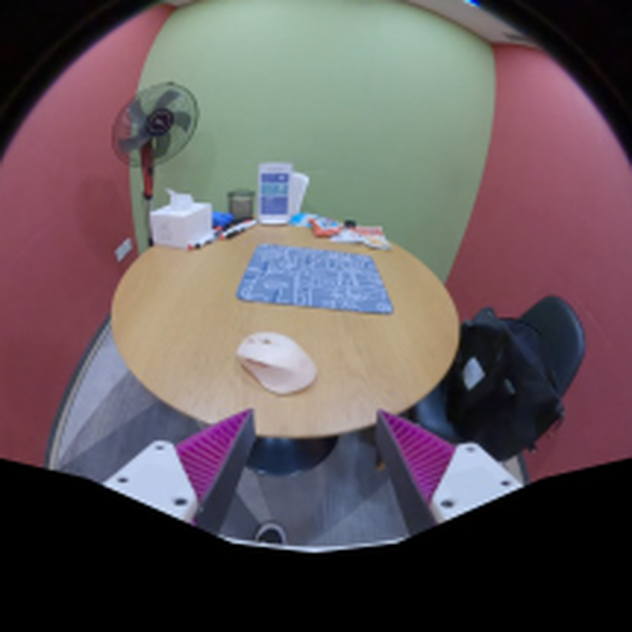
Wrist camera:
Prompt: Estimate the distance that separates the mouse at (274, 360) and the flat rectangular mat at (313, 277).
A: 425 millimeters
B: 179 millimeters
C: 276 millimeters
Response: C

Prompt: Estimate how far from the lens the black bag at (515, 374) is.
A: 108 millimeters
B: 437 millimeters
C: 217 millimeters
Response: B

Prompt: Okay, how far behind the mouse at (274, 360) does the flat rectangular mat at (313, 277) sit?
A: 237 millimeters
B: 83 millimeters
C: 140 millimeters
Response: A

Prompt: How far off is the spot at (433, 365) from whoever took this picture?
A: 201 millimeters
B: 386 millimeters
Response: B

